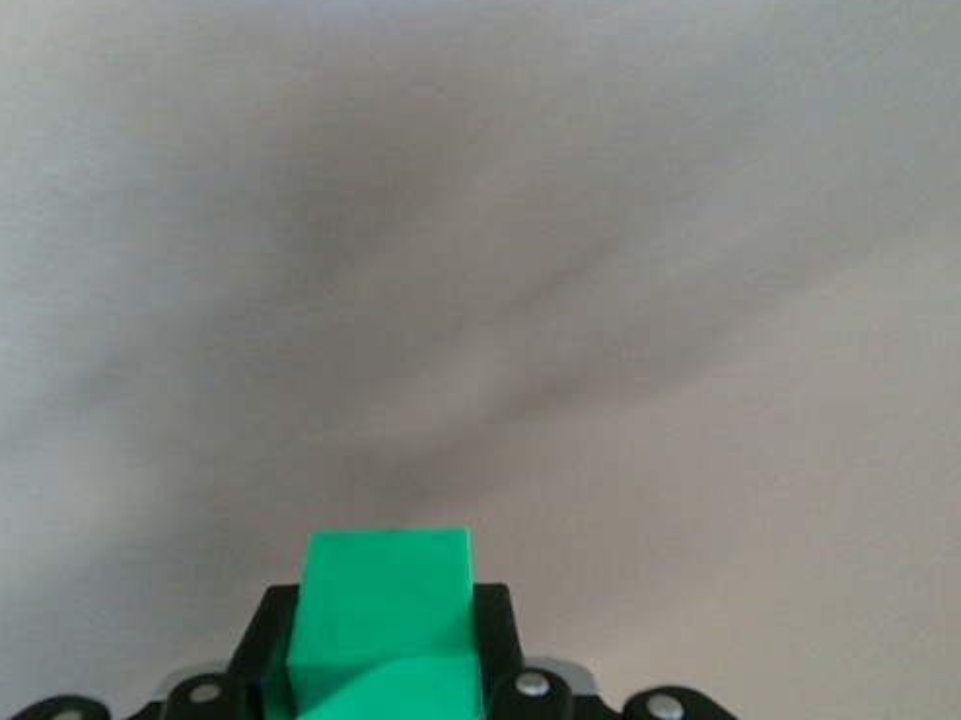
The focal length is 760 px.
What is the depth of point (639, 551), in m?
0.262
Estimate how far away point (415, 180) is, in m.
0.201
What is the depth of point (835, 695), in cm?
29.9
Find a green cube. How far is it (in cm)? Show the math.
Location: (382, 648)
Edge pixels: (288, 656), (475, 651)
Size in pixels = sqrt((475 - 288)**2 + (656 - 651)**2) = 187 px
Real size ~ 3.4 cm
Depth = focal length * real size / size in pixels = 760 * 3.4 / 187 = 13.8 cm
